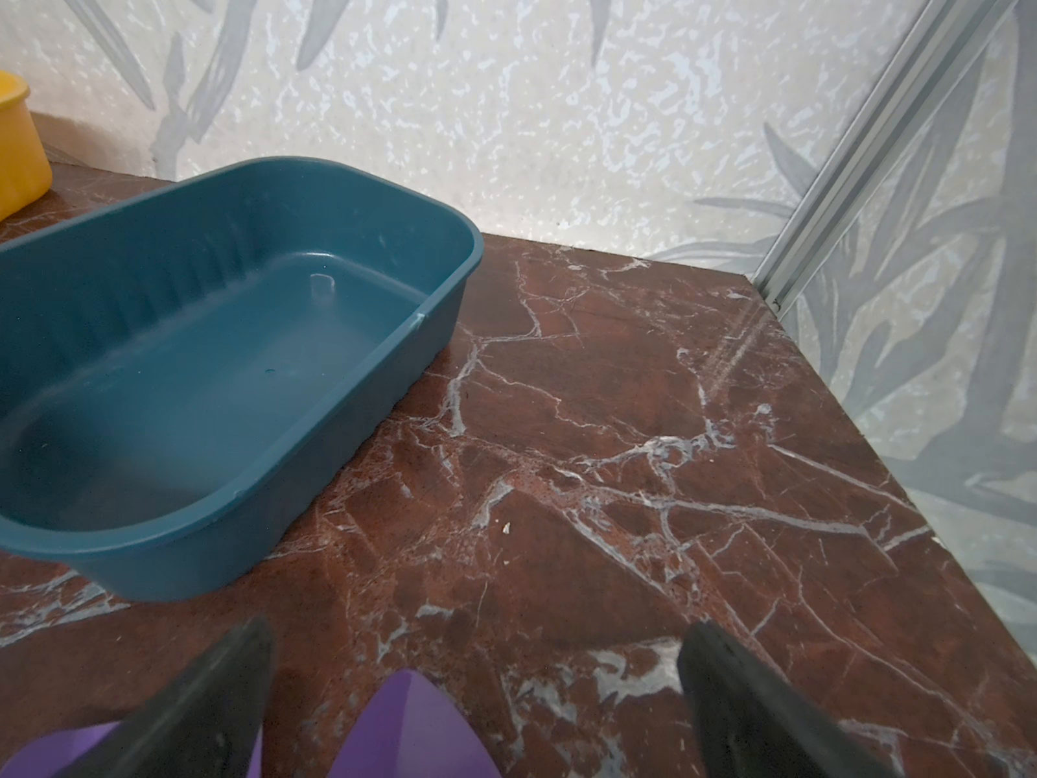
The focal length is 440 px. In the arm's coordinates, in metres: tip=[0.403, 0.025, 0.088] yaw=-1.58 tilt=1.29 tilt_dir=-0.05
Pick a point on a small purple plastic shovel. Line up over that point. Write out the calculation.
Small purple plastic shovel: pixel (410, 728)
Where the gripper would land: (448, 727)
Error right in the image ~ -0.012 m
Error up in the image ~ -0.001 m
Image right, in the arm's axes = (cos(yaw), sin(yaw)) = (cos(-1.58), sin(-1.58)) = (-0.009, -1.000)
Image up, in the arm's axes = (-sin(yaw), cos(yaw)) = (1.000, -0.009)
Move = error right * image right + error up * image up = -0.012 * (-0.009, -1.000) + (-0.001) * (1.000, -0.009) = (-0.001, 0.012) m
Goal = tip + move = (0.403, 0.025) + (-0.001, 0.012) = (0.402, 0.037) m
Distance to move = sqrt((-0.001)**2 + 0.012**2) = 0.012 m
Lined up already (within 0.02 m)? 0.012 < 0.02, so yes
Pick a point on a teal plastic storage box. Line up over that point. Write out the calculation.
Teal plastic storage box: pixel (242, 546)
Where the gripper would land: (448, 727)
Error right in the image ~ -0.075 m
Error up in the image ~ 0.041 m
Image right, in the arm's axes = (cos(yaw), sin(yaw)) = (cos(-1.58), sin(-1.58)) = (-0.009, -1.000)
Image up, in the arm's axes = (-sin(yaw), cos(yaw)) = (1.000, -0.009)
Move = error right * image right + error up * image up = -0.075 * (-0.009, -1.000) + 0.041 * (1.000, -0.009) = (0.042, 0.075) m
Goal = tip + move = (0.403, 0.025) + (0.042, 0.075) = (0.445, 0.100) m
Distance to move = sqrt(0.042**2 + 0.075**2) = 0.086 m
Lined up already (within 0.02 m)? 0.086 >= 0.02, so no
